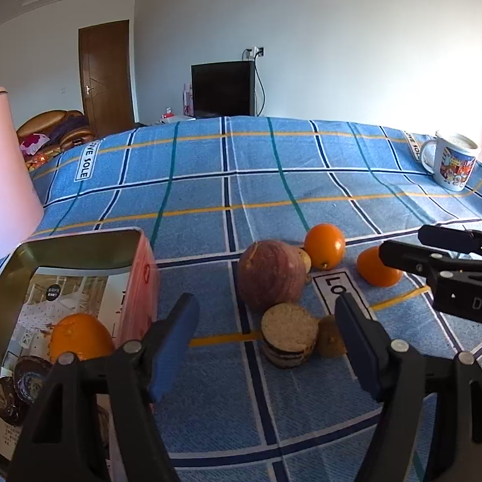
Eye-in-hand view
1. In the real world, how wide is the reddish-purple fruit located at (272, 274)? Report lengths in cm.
Approximately 4.3 centimetres.
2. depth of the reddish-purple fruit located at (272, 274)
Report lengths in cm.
The camera is 14.3 centimetres from the reddish-purple fruit located at (272, 274).
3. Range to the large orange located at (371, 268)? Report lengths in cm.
Close to 18.5 centimetres.
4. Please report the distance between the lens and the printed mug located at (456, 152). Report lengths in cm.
That's 31.9 centimetres.
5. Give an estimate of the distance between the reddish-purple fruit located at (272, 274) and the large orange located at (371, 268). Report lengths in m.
Roughly 0.091 metres.
